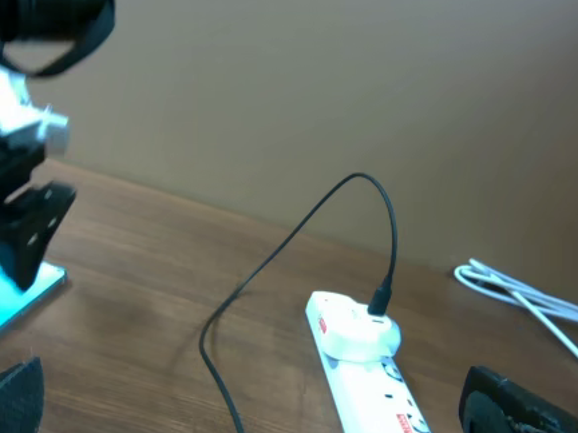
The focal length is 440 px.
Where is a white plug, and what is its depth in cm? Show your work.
Location: (359, 337)
Opposite edges: (319, 317), (395, 353)
Apparent size = sqrt((395 - 319)^2 + (353 - 317)^2) = 84 px
Real size ≈ 7.1 cm
Depth = focal length * real size / apparent size = 440 * 7.1 / 84 = 37.2 cm
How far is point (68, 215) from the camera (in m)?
0.506
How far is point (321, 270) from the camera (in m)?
0.558
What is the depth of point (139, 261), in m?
0.462
